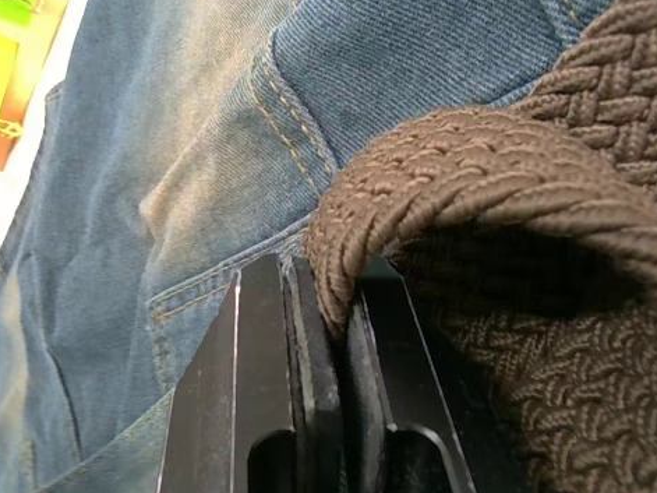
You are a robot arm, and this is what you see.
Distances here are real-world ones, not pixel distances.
Distance (point (x=41, y=390), point (x=172, y=253))	157 mm
measured depth of point (x=647, y=115)	79 mm
measured depth of point (x=537, y=400)	79 mm
camera-to-point (x=172, y=253) distance	178 mm
point (x=41, y=390) depth from viewpoint	274 mm
